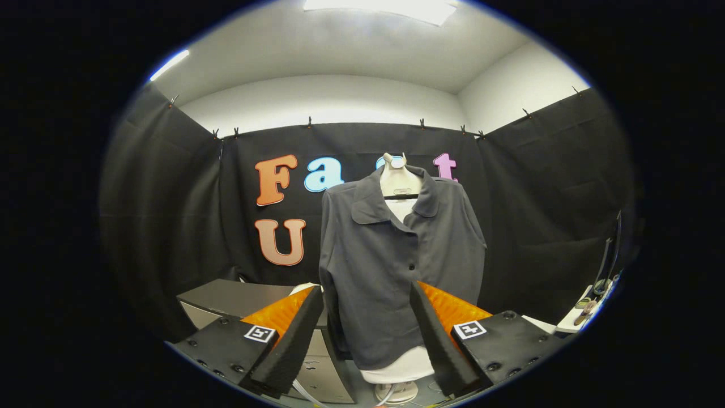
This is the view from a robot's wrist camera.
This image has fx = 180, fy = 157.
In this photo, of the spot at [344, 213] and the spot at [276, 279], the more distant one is the spot at [276, 279].
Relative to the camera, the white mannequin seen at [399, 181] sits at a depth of 0.47 m.
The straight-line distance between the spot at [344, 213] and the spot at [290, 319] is 0.35 m.
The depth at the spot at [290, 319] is 0.08 m.
